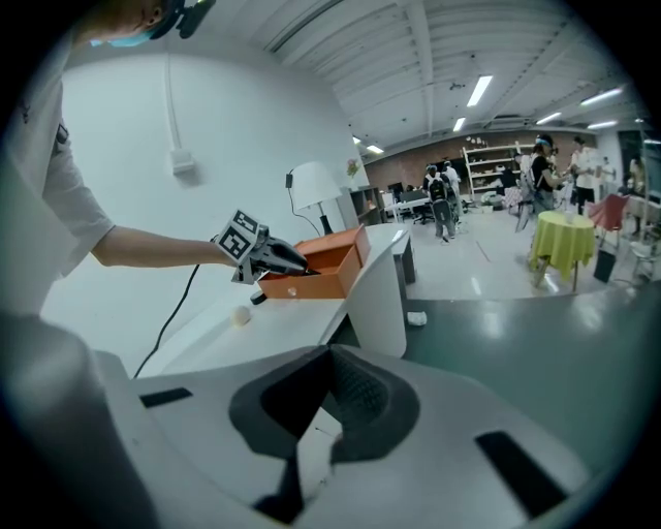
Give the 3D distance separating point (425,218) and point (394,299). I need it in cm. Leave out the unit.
430.3

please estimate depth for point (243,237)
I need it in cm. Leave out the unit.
26.5

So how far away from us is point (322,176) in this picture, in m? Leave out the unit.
0.583

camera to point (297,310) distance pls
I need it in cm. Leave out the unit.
30.6

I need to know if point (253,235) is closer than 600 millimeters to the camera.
Yes

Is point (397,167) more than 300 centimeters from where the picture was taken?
Yes

